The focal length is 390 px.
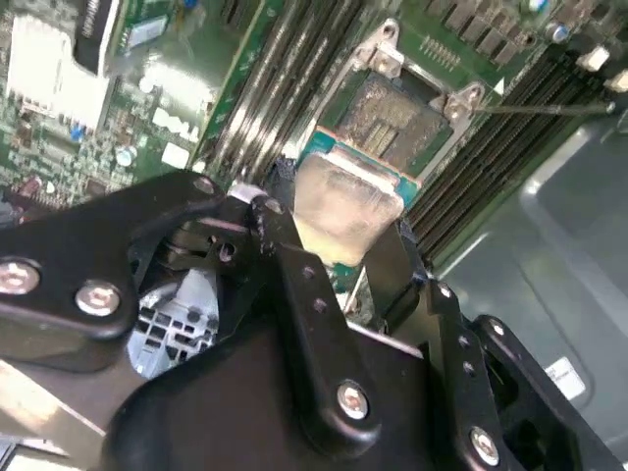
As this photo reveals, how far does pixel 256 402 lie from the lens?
0.06 meters

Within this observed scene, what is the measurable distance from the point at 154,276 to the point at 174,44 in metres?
0.14

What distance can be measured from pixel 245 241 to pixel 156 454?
6.4 centimetres

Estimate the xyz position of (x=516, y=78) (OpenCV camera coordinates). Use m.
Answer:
(0.105, -0.079, 0.197)

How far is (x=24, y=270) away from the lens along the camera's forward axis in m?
0.06

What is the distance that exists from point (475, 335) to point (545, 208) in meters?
0.15

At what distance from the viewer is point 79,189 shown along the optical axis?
0.781 feet

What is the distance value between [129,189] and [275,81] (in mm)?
130

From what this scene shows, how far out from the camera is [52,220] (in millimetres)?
69

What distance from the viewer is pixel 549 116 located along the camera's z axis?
20.6cm

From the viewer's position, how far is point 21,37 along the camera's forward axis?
18.2 centimetres

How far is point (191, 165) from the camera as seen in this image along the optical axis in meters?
0.20

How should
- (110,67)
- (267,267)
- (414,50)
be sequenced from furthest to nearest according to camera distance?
(414,50) → (110,67) → (267,267)

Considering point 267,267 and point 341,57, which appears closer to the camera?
point 267,267

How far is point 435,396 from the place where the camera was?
0.256 feet

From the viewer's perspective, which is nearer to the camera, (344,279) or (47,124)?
(47,124)

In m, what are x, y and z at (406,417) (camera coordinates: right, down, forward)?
(0.018, 0.035, 0.073)

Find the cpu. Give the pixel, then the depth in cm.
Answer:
(345, 208), 14.6 cm
